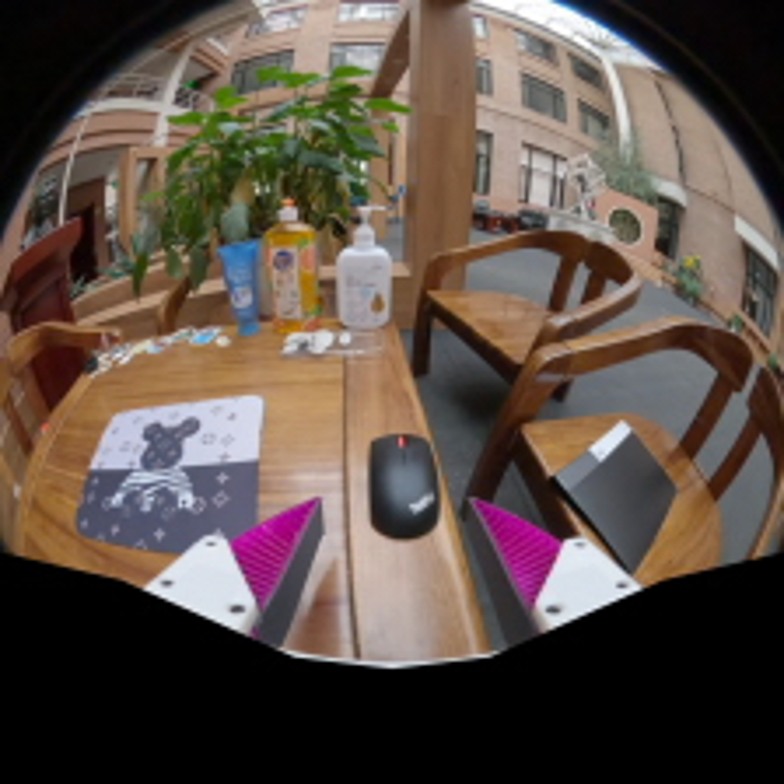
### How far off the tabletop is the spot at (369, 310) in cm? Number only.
3.3

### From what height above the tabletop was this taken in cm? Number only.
22.2

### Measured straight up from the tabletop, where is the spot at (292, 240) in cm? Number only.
15.4

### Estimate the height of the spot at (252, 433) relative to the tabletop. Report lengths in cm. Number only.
0.0

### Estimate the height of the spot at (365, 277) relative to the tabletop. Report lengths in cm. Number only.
8.8

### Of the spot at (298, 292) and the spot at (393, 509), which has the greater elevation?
spot at (298, 292)

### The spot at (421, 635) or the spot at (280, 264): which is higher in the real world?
spot at (280, 264)

